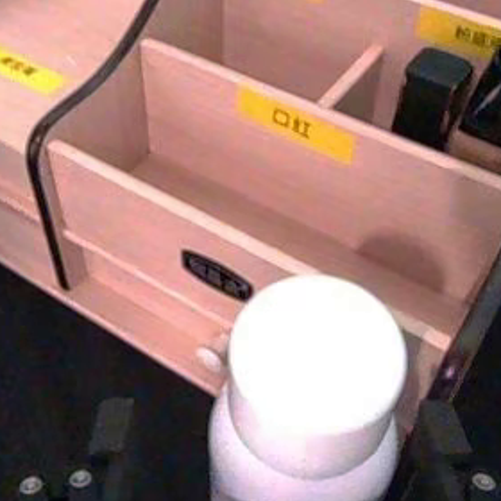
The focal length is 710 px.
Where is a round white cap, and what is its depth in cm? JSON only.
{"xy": [317, 356], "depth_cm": 13.7}
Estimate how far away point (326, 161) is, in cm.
26.5
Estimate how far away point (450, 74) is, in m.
0.242
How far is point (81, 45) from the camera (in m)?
0.321
